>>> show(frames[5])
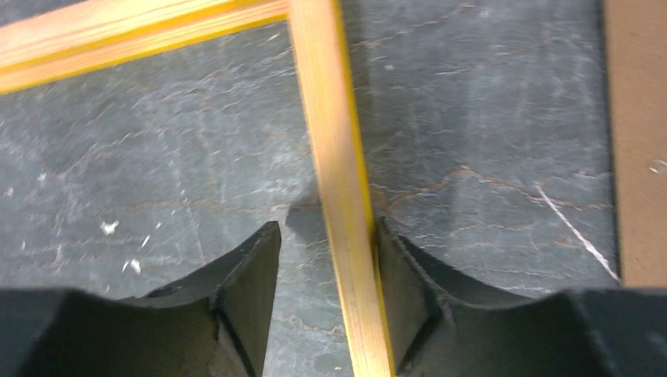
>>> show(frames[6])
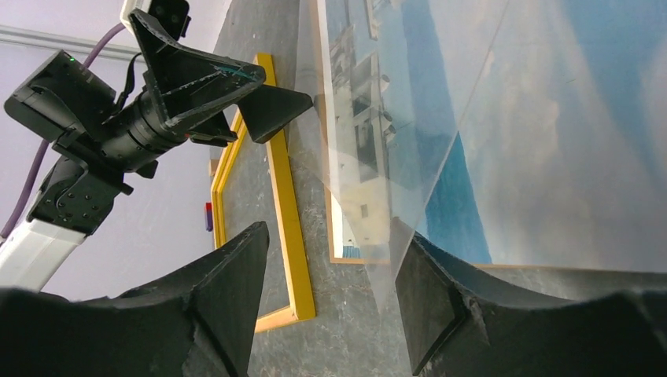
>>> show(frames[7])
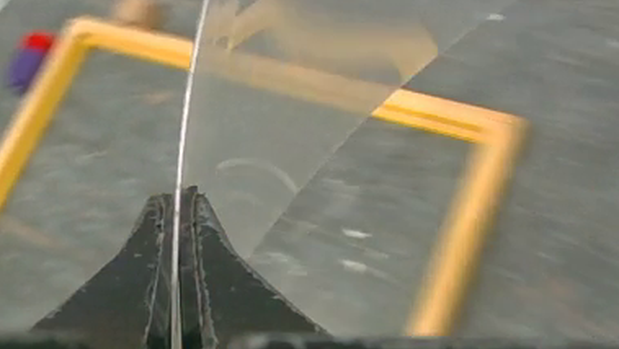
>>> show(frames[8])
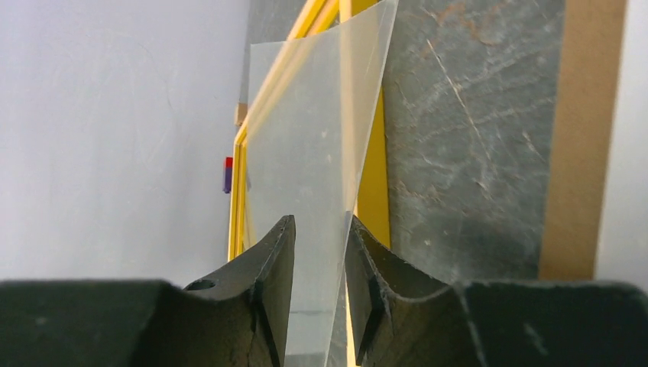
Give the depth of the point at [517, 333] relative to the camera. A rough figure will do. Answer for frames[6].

I'd say 2 in.

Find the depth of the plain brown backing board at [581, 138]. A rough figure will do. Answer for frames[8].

The camera is 4 in from the plain brown backing board at [581, 138].

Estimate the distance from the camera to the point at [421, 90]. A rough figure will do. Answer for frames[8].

6 in or so.

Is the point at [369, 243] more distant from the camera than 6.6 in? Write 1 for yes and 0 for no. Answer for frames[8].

0

